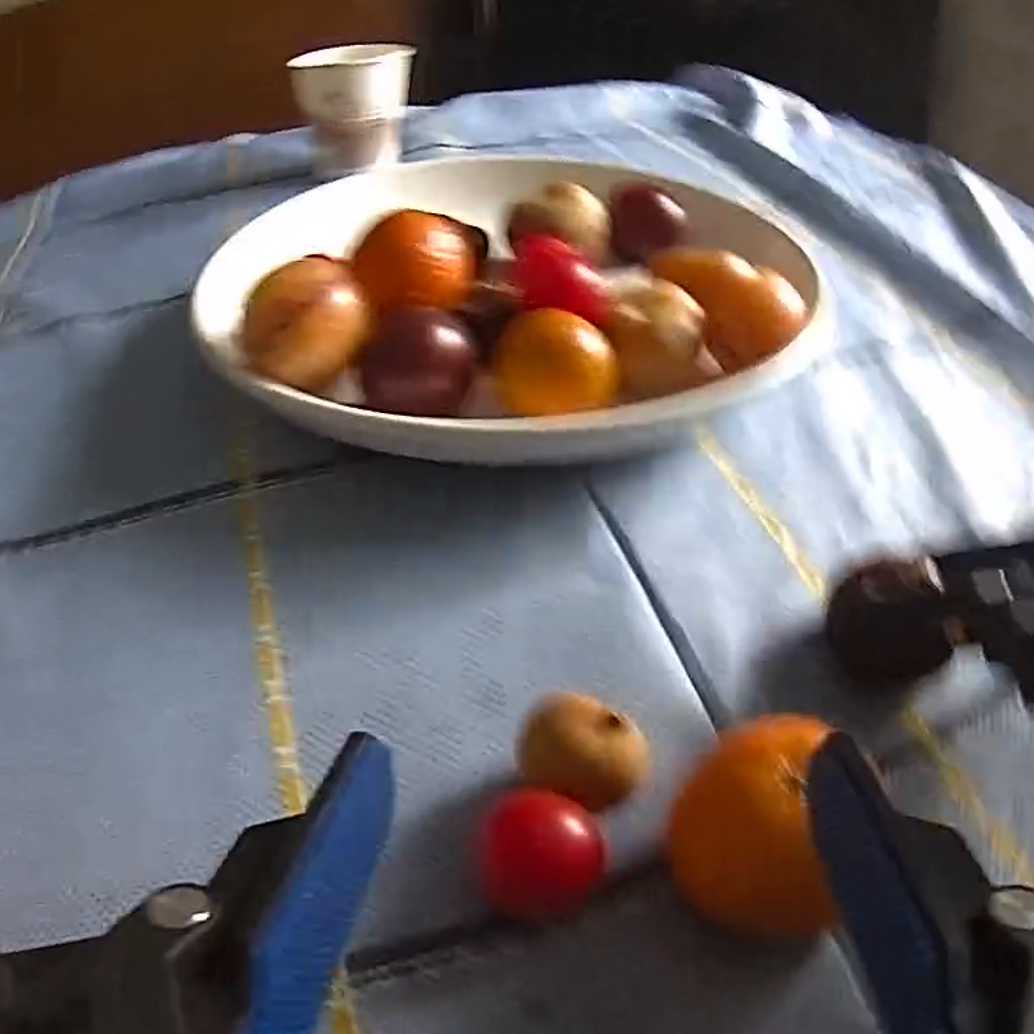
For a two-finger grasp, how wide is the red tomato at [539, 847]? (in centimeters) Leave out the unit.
2.5

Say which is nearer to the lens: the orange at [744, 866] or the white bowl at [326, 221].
orange

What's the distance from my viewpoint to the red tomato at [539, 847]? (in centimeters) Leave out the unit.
15.2

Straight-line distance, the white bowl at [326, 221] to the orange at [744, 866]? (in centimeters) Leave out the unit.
34.0

